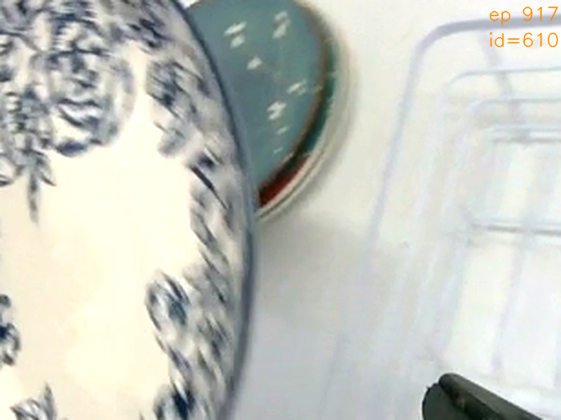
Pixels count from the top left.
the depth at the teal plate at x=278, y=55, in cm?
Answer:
58.7
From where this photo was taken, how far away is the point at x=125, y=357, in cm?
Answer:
25.3
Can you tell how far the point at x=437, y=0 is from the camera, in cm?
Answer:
56.0
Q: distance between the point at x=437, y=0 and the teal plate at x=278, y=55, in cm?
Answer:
12.5
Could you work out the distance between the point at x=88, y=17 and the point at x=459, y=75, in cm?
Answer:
33.0
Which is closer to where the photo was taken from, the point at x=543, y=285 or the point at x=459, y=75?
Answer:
point at x=543, y=285
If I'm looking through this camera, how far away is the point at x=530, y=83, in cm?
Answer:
49.7
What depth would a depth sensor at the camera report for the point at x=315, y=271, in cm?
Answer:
52.6
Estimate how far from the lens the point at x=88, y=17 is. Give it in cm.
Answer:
26.2
